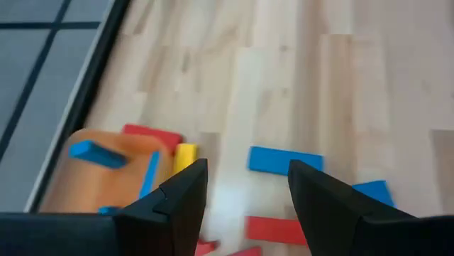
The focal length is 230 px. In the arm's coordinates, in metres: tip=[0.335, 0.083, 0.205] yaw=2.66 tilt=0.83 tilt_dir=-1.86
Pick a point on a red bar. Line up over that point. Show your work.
Red bar: at (276, 229)
Where the gripper would land: (271, 214)
Offset right in the image ≈ 0.004 m
Offset up in the image ≈ -0.017 m
Image right, in the arm's axes = (cos(yaw), sin(yaw)) = (cos(2.66), sin(2.66)) = (-0.886, 0.463)
Image up, in the arm's axes = (-sin(yaw), cos(yaw)) = (-0.463, -0.886)
Move = offset right * image right + offset up * image up = 0.004 * (-0.886, 0.463) + (-0.017) * (-0.463, -0.886) = (0.004, 0.017) m
New position = tip + move = (0.335, 0.083) + (0.004, 0.017) = (0.339, 0.100) m
Length of the move = sqrt(0.004^2 + 0.017^2) = 0.017 m
Already lined up (within 0.02 m)? 0.017 < 0.02, so yes
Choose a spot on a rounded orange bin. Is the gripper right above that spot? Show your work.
Rounded orange bin: at (106, 171)
Where the gripper would land: (271, 214)
Offset right in the image ≈ -0.231 m
Offset up in the image ≈ 0.064 m
Image right, in the arm's axes = (cos(yaw), sin(yaw)) = (cos(2.66), sin(2.66)) = (-0.886, 0.463)
Image up, in the arm's axes = (-sin(yaw), cos(yaw)) = (-0.463, -0.886)
Move = offset right * image right + offset up * image up = -0.231 * (-0.886, 0.463) + 0.064 * (-0.463, -0.886) = (0.175, -0.164) m
New position = tip + move = (0.335, 0.083) + (0.175, -0.164) = (0.510, -0.081) m
Length of the move = sqrt(0.175^2 + (-0.164)^2) = 0.240 m
Lined up (within 0.02 m)? 0.240 >= 0.02, so no
